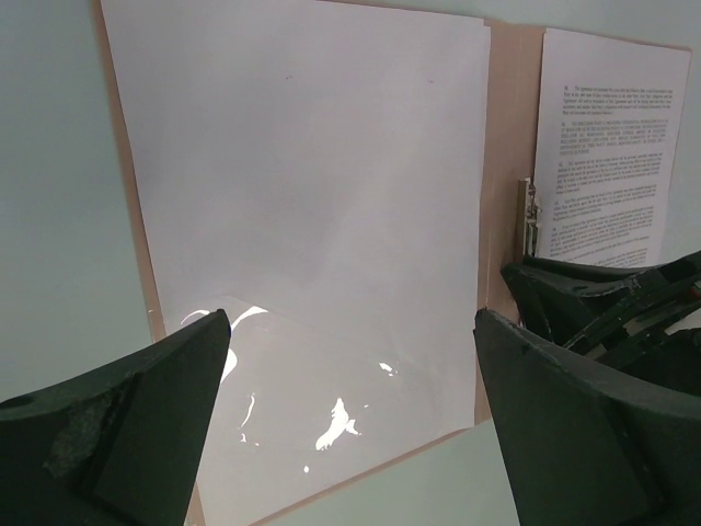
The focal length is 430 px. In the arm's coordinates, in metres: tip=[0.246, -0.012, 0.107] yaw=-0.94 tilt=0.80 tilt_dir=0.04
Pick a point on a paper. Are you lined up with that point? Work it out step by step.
Paper: at (308, 134)
Spot straight below the gripper: (267, 266)
Error right in the image ≈ 0.023 m
Error up in the image ≈ 0.066 m
Image right, in the arm's axes = (cos(yaw), sin(yaw)) = (cos(-0.94), sin(-0.94)) = (0.590, -0.808)
Image up, in the arm's axes = (-sin(yaw), cos(yaw)) = (0.808, 0.590)
Move = error right × image right + error up × image up = 0.023 × (0.590, -0.808) + 0.066 × (0.808, 0.590) = (0.067, 0.020) m
Goal = tip + move = (0.246, -0.012) + (0.067, 0.020) = (0.313, 0.008) m
Length of the move = √(0.067² + 0.020²) = 0.070 m
Lined up (within 0.02 m)? 0.070 ≥ 0.02, so no
